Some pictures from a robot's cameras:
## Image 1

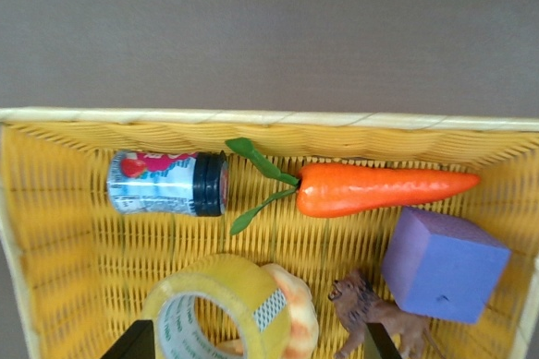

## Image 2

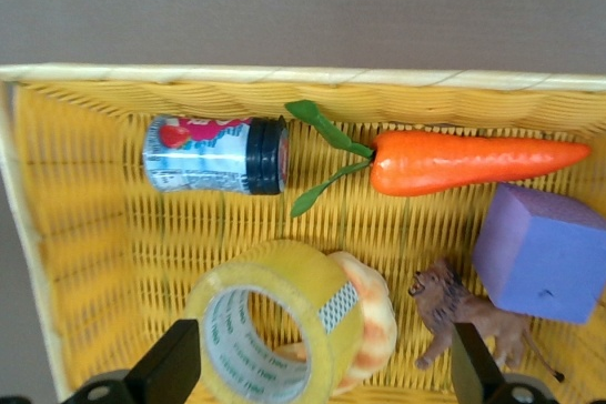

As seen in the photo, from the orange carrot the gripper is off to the left.
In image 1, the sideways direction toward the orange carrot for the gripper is right.
